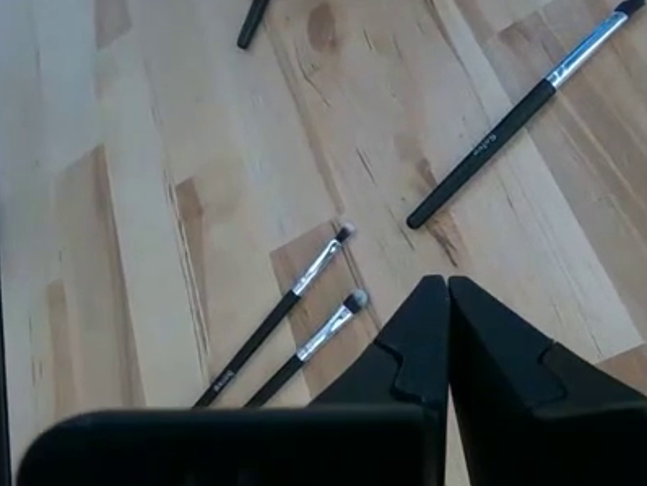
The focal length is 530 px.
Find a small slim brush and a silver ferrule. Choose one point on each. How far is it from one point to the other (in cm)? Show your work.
Small slim brush: pixel (355, 303), depth ≈ 22.6 cm
Silver ferrule: pixel (615, 20), depth ≈ 21.7 cm
Gap across the image ≈ 16.0 cm
Depth gap = 22.6 − 21.7 = 0.9 cm
Straight-line distance = √(gap across the image² + depth gap²) = √(16.0² + 0.9²) = 16.0 cm
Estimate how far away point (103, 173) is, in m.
0.31
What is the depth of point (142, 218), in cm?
28.8
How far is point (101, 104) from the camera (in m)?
0.33
